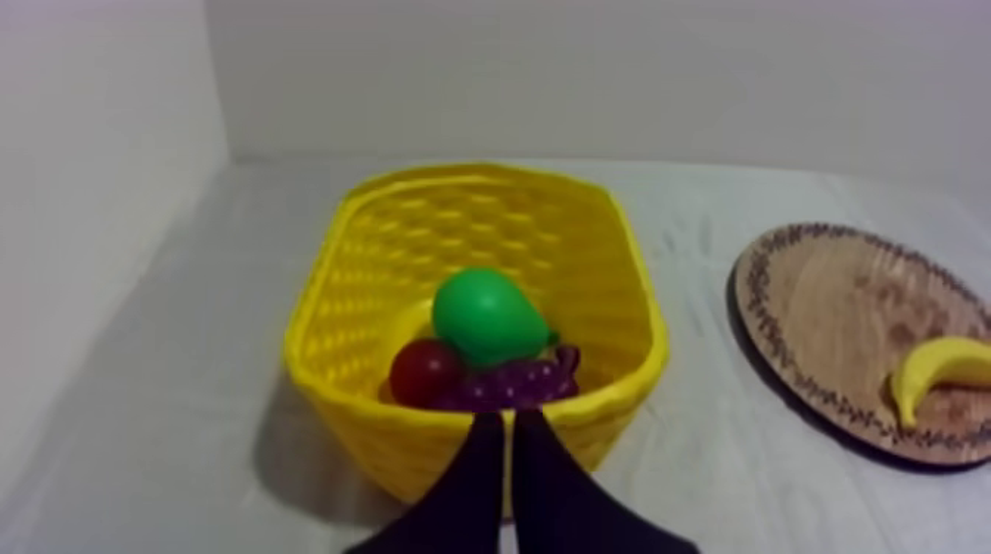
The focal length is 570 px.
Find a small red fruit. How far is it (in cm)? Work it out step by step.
Location: (428, 372)
Opposite edges: (392, 393), (453, 349)
Span in pixels = √((453 − 392)² + (393 − 349)²) = 75 px
Physical span ≈ 4.5 cm
Depth = focal length × physical span ÷ span in pixels = 570 × 4.5 ÷ 75 = 34.2 cm
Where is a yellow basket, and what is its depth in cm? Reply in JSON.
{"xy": [431, 220], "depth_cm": 39.9}
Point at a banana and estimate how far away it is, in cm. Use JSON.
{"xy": [947, 360], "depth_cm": 32.9}
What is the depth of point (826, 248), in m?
0.49
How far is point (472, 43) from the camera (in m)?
0.58
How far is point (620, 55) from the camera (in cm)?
58.5
